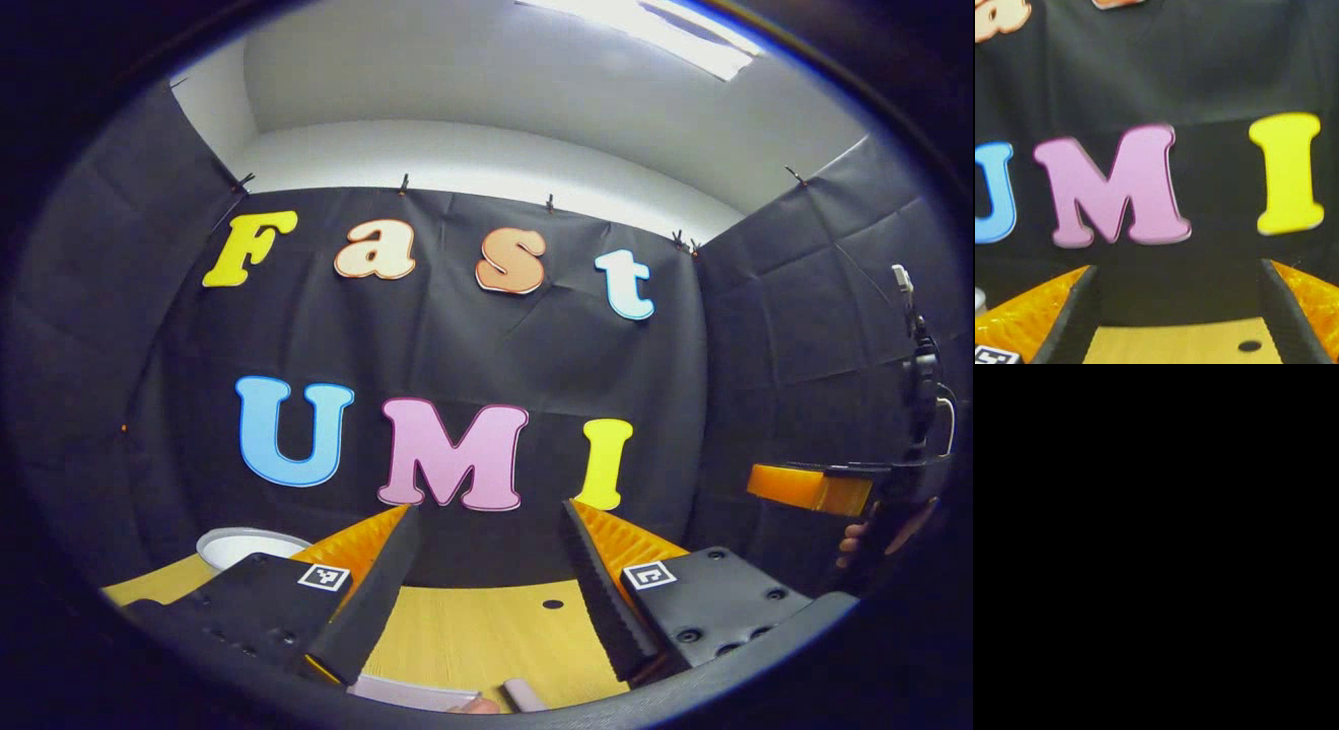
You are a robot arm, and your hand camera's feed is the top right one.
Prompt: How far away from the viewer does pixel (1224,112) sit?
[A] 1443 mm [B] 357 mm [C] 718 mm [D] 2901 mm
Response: C

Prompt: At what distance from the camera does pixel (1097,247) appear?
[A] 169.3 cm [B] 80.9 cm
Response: B

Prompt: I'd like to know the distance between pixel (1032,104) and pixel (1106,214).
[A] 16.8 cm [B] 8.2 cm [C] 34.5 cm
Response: C

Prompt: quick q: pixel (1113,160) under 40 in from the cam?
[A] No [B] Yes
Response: B

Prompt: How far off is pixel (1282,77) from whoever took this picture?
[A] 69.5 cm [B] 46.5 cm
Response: A

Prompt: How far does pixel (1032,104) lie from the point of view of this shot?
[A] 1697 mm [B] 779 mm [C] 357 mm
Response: B

